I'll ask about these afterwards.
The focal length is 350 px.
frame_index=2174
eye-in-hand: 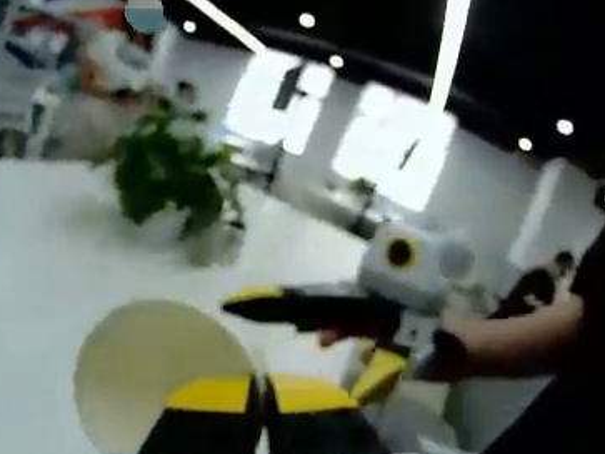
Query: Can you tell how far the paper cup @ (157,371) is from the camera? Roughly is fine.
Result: 11 centimeters
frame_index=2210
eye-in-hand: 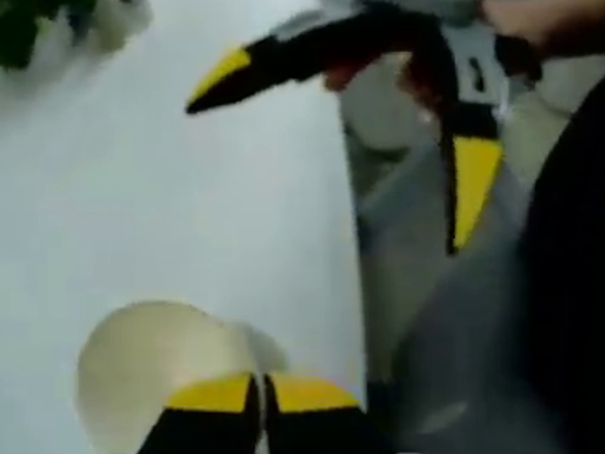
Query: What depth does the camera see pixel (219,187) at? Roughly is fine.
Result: 40 centimeters
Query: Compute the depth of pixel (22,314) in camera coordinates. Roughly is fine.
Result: 30 centimeters
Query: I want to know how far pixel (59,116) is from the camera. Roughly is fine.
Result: 47 centimeters
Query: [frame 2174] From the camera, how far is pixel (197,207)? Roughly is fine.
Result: 84 centimeters
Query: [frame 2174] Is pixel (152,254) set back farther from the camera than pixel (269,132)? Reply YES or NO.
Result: NO
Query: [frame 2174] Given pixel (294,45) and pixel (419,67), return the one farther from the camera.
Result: pixel (294,45)
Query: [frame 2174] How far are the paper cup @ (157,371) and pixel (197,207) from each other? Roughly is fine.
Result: 76 centimeters
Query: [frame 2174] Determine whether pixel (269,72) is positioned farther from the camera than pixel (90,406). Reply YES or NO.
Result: YES
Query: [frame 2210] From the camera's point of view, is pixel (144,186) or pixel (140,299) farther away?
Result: pixel (144,186)
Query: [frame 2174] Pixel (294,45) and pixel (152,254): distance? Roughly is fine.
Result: 533 centimeters
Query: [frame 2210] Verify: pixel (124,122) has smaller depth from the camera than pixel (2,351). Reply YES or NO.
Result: NO
